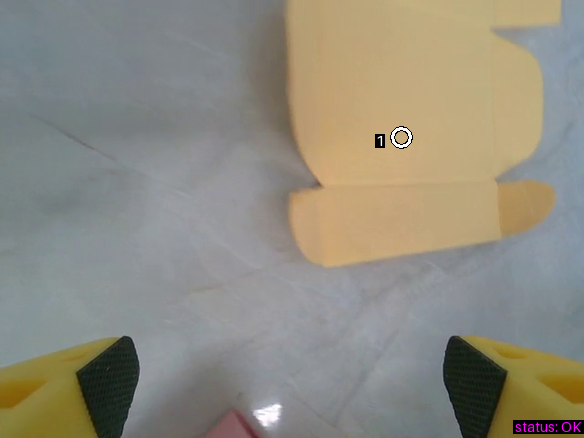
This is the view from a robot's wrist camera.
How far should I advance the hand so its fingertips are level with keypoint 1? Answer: 136 mm.
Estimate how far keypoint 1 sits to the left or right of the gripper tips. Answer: 65 mm right.
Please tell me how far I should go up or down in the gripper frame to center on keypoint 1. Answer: 25 mm up.
